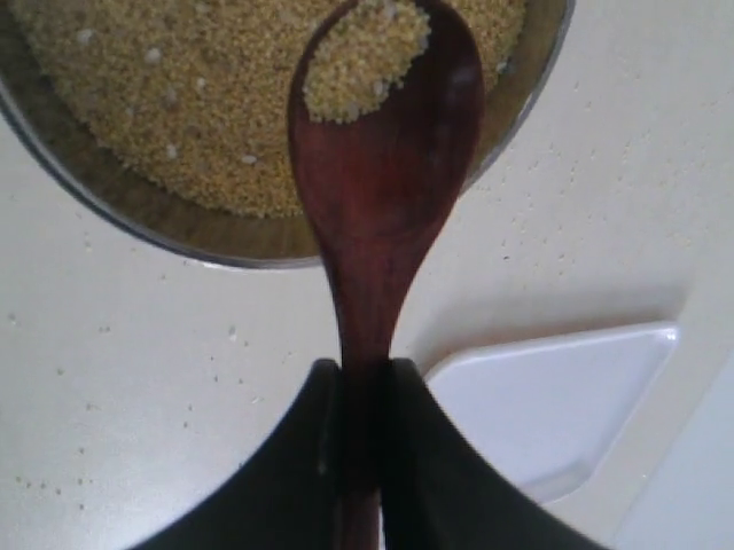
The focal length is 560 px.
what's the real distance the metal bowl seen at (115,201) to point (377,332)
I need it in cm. It comes to 6.4 cm.
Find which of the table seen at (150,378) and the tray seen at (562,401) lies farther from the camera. The tray, it's more distant.
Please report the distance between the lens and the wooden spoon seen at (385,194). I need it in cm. The depth is 10.4 cm.
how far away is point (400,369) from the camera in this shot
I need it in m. Maybe 0.112 m.
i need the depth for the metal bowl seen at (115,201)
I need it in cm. About 12.3 cm from the camera.
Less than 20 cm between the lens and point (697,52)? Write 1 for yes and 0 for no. 0
